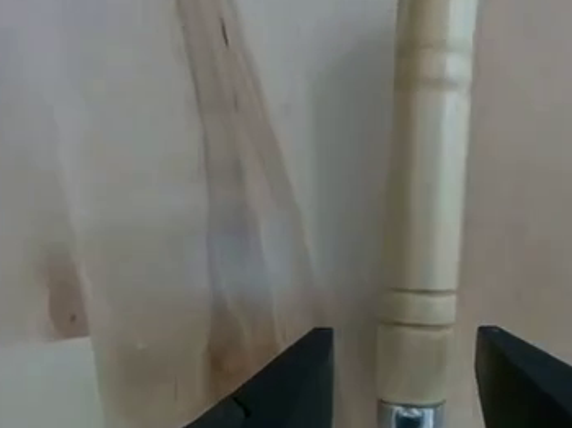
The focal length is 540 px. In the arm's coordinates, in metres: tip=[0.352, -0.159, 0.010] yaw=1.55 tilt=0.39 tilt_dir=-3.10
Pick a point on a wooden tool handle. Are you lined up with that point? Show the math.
Wooden tool handle: pixel (417, 121)
Spot straight below the gripper: (416, 355)
Gap right in the image ≈ 0.001 m
Gap up in the image ≈ 0.048 m
Image right, in the arm's axes = (cos(yaw), sin(yaw)) = (cos(1.55), sin(1.55)) = (0.021, 1.000)
Image up, in the arm's axes = (-sin(yaw), cos(yaw)) = (-1.000, 0.021)
Move = gap right × image right + gap up × image up = 0.001 × (0.021, 1.000) + 0.048 × (-1.000, 0.021) = (-0.048, 0.002) m
New position = tip + move = (0.352, -0.159) + (-0.048, 0.002) = (0.304, -0.157) m
Distance to move = √((-0.048)² + 0.002²) = 0.048 m
Lined up (within 0.02 m)? 0.048 ≥ 0.02, so no
